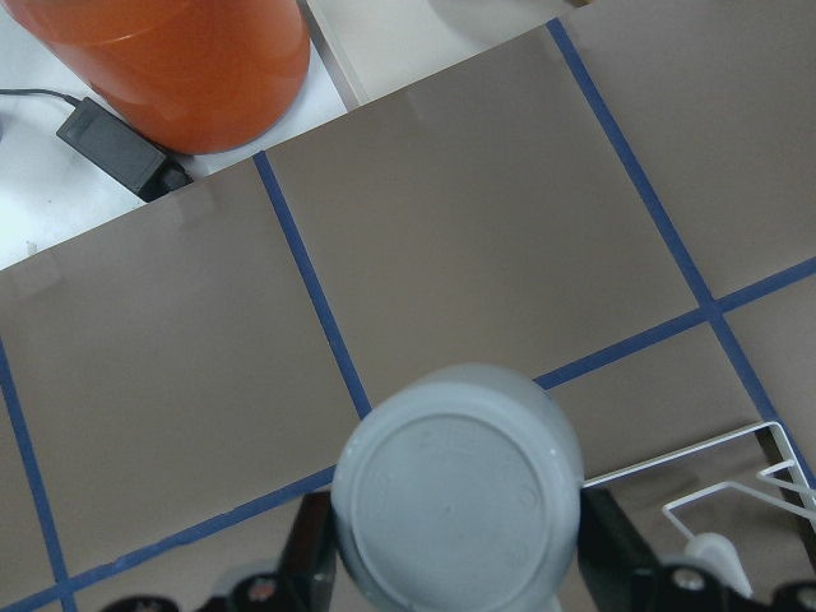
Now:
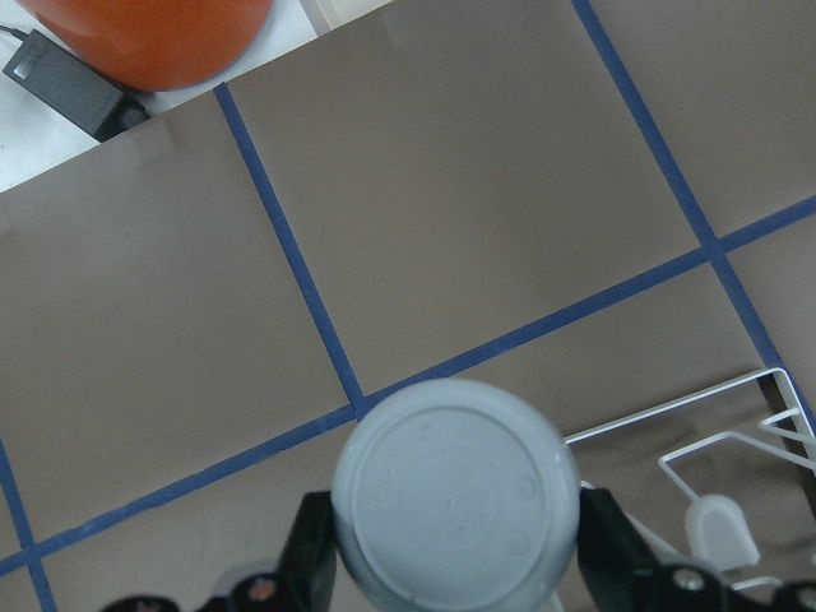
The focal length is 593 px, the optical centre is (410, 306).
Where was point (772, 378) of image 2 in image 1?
[768, 431]
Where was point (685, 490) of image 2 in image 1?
[685, 533]
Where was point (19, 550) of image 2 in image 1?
[53, 584]
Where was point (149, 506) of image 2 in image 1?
[179, 544]
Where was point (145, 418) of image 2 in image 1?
[179, 459]
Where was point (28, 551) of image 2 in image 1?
[62, 585]
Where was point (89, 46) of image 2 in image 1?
[140, 115]
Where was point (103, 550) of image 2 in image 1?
[134, 586]
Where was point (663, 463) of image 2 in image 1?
[666, 510]
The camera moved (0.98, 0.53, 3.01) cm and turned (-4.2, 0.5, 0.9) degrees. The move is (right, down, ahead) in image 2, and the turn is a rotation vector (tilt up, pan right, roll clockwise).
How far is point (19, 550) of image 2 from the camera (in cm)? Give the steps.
In image 1: (53, 584)
Lens distortion: small
Without the rotation = (53, 584) rotated by (4.2, -0.5, -0.9) degrees = (61, 539)
Disparity in x = 61 - 19 = 42 px
Pixels from centre = 61 - 410 = -349 px
Depth = (focal length * move right - pixels from centre * move ahead) / disparity = (593 * 0.98 - (-349) * 3.01) / 42 = (581.14 - (-1050.49)) / 42 = 1631.63 / 42 = 38.8 cm
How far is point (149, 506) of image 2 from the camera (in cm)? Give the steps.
In image 1: (179, 544)
Lens distortion: small
Without the rotation = (179, 544) rotated by (4.2, -0.5, -0.9) degrees = (183, 499)
Disparity in x = 183 - 149 = 34 px
Pixels from centre = 183 - 410 = -227 px
Depth = (focal length * move right - pixels from centre * move ahead) / disparity = (593 * 0.98 - (-227) * 3.01) / 34 = (581.14 - (-683.27)) / 34 = 1264.41 / 34 = 37.2 cm
